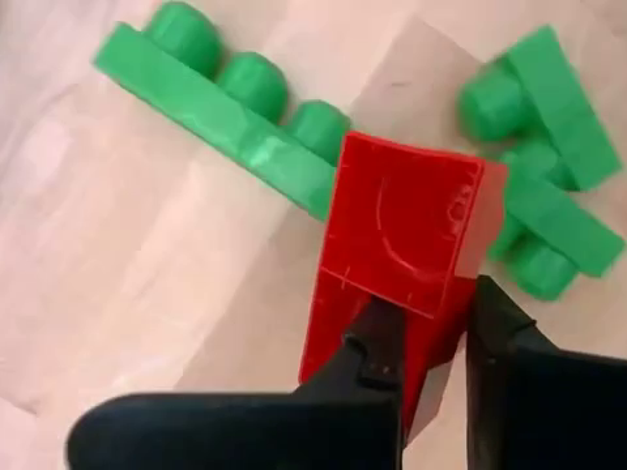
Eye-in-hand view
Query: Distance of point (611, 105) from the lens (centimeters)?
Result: 18.4 cm or so.
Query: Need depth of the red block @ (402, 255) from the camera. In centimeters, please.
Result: Approximately 9.1 cm.
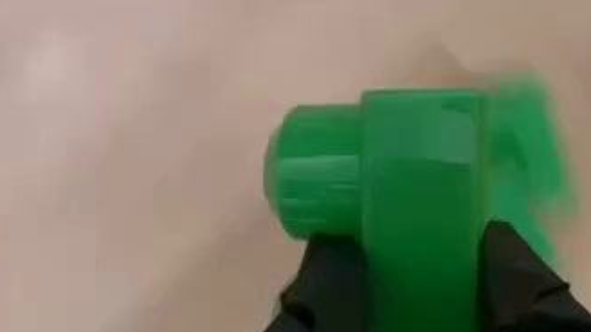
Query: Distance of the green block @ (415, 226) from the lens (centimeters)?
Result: 9.9 cm or so.
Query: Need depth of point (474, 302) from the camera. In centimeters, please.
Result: Approximately 9.6 cm.
